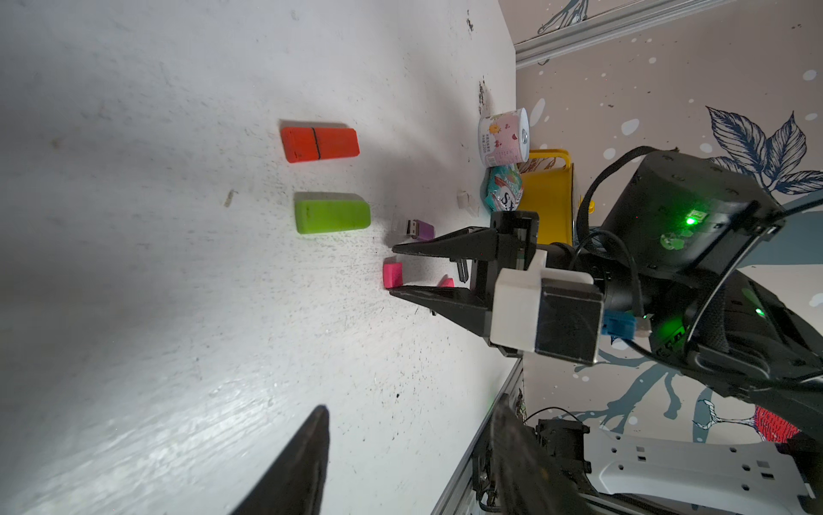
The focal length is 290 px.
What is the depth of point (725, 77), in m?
0.555
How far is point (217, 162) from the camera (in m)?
0.126
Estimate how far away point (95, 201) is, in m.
0.094
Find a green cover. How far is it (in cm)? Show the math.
Location: (318, 215)
Edges: (332, 200), (332, 231)
Apparent size = 231 - 200 = 31 px
Real size: about 1.8 cm
Distance from the camera = focal length * real size / apparent size = 290 * 1.8 / 31 = 16.8 cm
